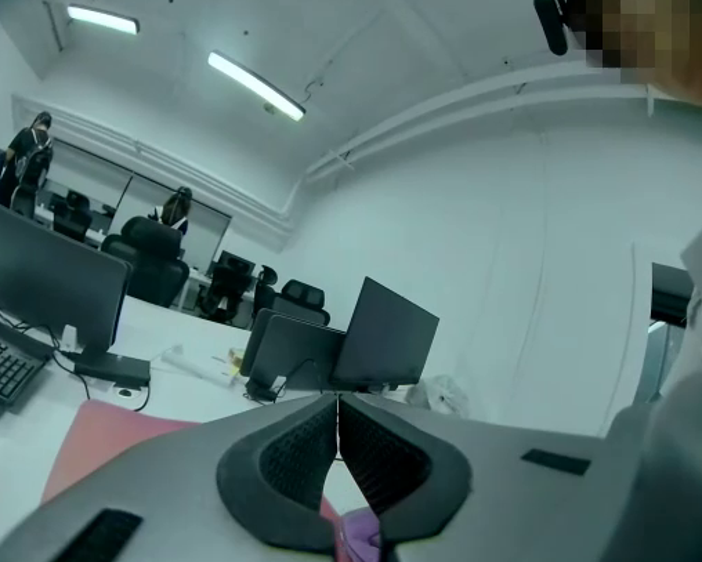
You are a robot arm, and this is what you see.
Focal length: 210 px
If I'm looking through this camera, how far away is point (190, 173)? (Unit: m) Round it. 2.24 m
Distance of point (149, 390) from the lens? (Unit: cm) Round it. 33 cm
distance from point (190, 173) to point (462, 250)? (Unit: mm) 3318 mm
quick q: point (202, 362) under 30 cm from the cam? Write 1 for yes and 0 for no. 0
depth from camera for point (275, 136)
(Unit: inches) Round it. 111 in
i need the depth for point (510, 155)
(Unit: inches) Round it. 50 in
